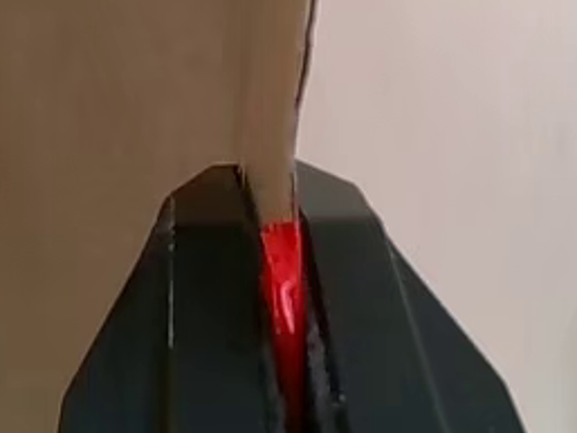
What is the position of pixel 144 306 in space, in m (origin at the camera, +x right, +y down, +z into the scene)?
(-0.011, 0.007, 0.067)

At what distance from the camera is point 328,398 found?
0.063 m

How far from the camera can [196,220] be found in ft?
0.249

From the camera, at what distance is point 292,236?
73 millimetres

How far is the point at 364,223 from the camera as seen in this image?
0.076 meters

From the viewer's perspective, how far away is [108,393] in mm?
62

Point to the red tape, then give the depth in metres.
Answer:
(284, 265), 0.072 metres

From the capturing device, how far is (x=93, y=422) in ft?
0.200

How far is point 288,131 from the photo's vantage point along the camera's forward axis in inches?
3.14

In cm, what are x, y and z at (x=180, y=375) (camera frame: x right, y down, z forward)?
(-0.8, 1.1, 6.2)

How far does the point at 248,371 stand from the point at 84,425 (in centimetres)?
1.2

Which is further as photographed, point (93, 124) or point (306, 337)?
point (93, 124)

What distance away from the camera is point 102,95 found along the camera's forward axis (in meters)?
0.126
